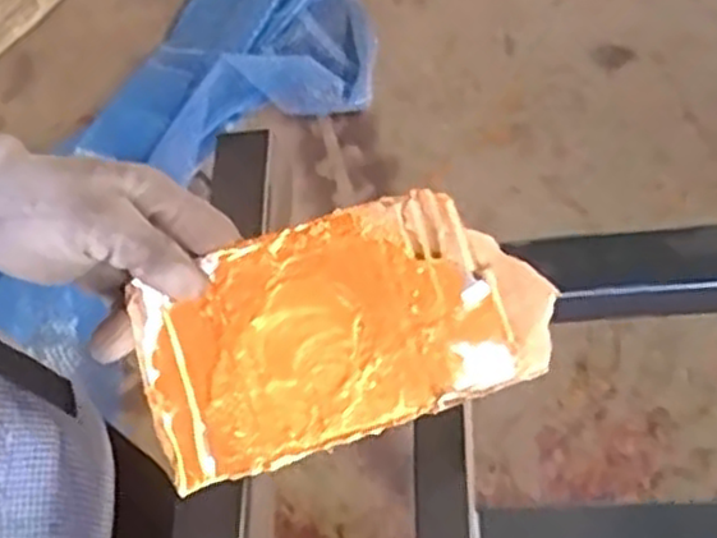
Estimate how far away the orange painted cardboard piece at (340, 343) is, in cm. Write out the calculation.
Edges: (153, 428), (555, 288)
Physical size: about 20.9 cm
Size in the image = sqrt((555 - 153)^2 + (428 - 288)^2) = 426 px
Focal length: about 870 px
Distance from the camera = focal length * physical size / size in the image = 870 * 20.9 / 426 = 42.7 cm
